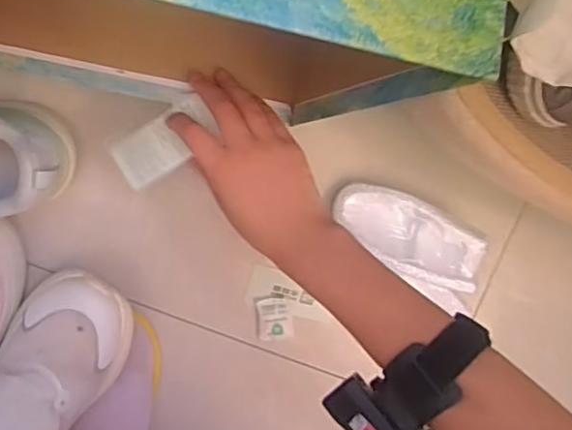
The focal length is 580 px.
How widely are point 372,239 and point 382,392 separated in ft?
0.590

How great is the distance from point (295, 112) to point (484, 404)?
23.4cm

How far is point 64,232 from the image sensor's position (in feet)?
1.778

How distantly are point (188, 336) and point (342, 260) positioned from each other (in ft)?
0.823

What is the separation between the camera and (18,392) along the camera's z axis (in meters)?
0.431

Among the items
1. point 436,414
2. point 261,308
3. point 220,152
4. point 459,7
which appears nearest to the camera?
point 459,7

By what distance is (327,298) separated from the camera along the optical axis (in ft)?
1.309

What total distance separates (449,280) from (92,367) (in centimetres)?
31.5

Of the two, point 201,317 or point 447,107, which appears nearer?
point 447,107

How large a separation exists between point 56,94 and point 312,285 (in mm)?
468

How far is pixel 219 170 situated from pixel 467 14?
0.198 metres

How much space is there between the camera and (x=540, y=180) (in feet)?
1.442

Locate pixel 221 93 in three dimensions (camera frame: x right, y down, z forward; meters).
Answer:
(-0.050, -0.092, 0.427)

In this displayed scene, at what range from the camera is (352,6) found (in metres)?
0.242

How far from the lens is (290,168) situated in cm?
40.4

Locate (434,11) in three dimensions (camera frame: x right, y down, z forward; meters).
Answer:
(0.062, -0.089, 0.257)

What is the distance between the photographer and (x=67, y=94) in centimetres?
70.1

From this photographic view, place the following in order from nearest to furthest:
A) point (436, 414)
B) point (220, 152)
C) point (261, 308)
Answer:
1. point (436, 414)
2. point (220, 152)
3. point (261, 308)

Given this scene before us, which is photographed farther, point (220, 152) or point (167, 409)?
point (167, 409)

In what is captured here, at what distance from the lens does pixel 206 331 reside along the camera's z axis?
0.586 m

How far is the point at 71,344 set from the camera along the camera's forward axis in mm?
447

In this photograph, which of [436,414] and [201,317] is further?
[201,317]

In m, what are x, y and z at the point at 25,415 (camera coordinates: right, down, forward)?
(-0.195, 0.150, 0.423)
